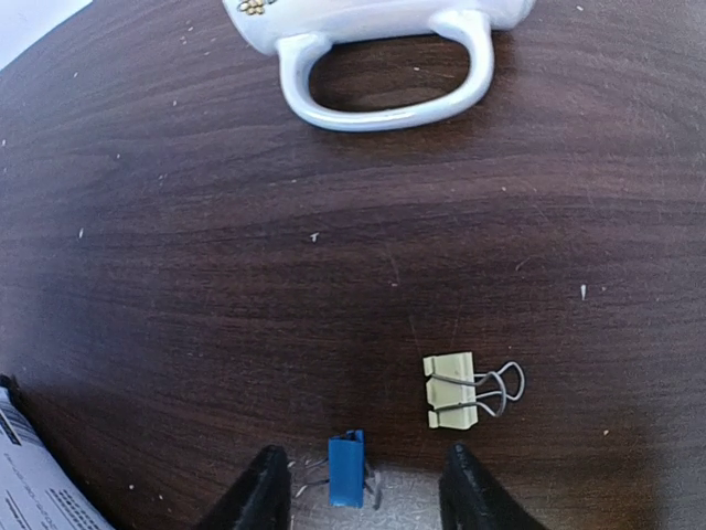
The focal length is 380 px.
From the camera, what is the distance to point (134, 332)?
0.163 meters

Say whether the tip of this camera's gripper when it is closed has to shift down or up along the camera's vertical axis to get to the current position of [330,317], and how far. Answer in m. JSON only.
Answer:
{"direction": "up", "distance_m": 0.034}

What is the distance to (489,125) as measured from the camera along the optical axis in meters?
0.142

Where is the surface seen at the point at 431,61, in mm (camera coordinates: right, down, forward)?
(34, -93, 154)

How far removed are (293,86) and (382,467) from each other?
0.153m

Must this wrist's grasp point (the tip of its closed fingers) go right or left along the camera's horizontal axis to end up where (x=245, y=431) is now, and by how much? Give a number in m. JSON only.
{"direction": "left", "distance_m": 0.048}

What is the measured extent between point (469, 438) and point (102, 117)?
291mm

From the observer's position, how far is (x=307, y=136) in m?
0.161

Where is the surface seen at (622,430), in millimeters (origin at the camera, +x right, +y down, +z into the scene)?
(99, 63, 106)

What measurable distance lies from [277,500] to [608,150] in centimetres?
17.5

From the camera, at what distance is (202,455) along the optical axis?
14.1 cm

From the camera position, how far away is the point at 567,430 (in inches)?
4.40

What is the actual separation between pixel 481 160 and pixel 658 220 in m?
0.080

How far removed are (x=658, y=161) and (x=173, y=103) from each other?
0.832 feet

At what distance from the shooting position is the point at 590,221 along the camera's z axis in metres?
0.125

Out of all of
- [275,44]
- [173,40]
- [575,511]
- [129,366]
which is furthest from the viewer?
[173,40]

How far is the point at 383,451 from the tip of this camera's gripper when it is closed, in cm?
3.8

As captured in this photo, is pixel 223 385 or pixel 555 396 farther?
pixel 223 385

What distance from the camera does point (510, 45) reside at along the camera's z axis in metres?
0.148

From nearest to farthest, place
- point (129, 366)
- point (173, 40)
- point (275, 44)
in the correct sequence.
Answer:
point (275, 44) → point (129, 366) → point (173, 40)

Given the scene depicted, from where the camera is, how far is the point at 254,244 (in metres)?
0.156

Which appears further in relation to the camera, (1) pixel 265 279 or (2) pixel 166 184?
(2) pixel 166 184

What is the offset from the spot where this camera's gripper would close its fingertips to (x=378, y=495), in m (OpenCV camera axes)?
(0.006, 0.033, 0.030)

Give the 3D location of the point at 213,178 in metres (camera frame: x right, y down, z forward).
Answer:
(-0.070, -0.041, 0.169)

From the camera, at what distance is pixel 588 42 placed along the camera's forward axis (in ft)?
0.457

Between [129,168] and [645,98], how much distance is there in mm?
276

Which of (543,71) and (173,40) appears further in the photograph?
(173,40)
